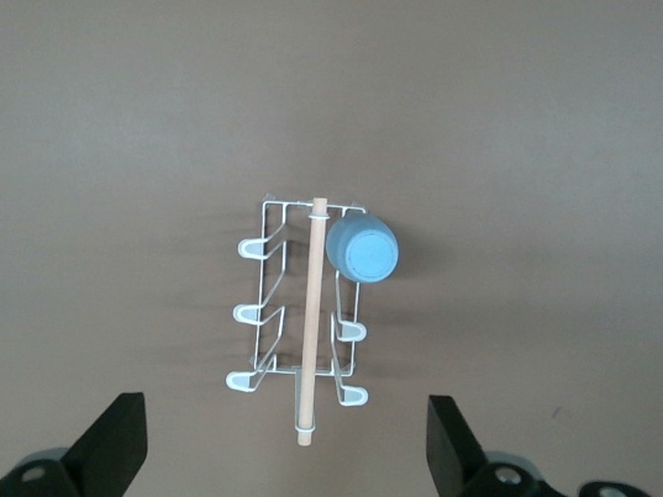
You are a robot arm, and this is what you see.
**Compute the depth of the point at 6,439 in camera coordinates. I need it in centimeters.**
64.5 cm

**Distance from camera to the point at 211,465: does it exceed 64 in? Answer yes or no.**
no

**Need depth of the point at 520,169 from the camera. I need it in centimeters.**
63.0 cm

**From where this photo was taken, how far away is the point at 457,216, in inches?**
25.0 in

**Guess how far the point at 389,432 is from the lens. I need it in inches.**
26.5 in

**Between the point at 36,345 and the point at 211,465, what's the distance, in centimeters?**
29.0 cm

